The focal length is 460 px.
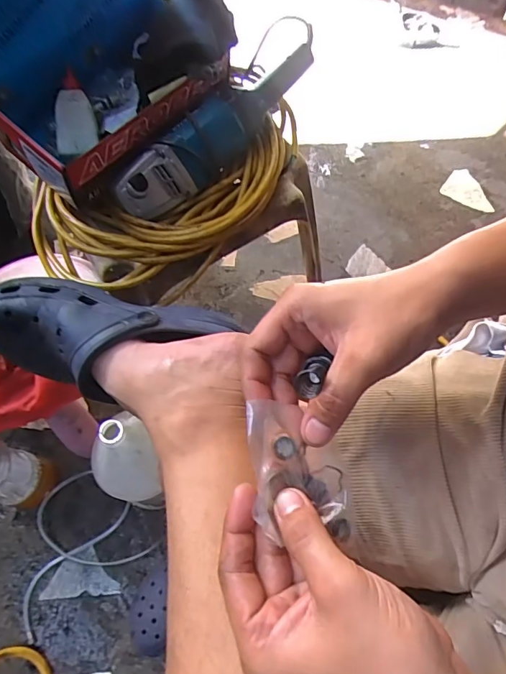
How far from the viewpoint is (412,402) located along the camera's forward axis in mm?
369

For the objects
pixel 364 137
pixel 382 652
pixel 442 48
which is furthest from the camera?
pixel 364 137

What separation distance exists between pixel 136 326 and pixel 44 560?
2.269 feet

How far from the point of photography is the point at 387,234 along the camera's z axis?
1.18 meters

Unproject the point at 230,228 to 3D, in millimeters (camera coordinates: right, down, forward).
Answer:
(-33, -159, 671)

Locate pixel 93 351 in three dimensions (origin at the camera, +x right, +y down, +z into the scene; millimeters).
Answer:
(-150, 13, 430)

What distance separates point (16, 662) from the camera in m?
0.80

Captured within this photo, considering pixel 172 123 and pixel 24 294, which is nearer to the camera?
pixel 24 294

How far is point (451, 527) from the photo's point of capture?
343 millimetres

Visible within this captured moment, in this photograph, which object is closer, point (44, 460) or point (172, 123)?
point (172, 123)

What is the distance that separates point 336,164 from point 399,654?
4.187ft

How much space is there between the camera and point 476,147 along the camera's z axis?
1251mm

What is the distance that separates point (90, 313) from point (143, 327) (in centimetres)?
5.6

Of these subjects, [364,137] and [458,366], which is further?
[364,137]

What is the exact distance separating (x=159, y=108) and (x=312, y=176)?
70.8cm

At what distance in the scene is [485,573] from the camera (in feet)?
1.14

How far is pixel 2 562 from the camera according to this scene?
89.4cm

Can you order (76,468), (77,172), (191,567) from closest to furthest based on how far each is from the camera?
(191,567)
(77,172)
(76,468)

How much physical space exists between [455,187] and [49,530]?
1245 mm

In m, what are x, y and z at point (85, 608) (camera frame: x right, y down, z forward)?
(-0.307, 0.498, 0.845)

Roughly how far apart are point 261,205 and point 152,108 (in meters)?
0.21

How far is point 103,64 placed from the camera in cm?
74.2

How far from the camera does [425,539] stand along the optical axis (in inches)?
13.79
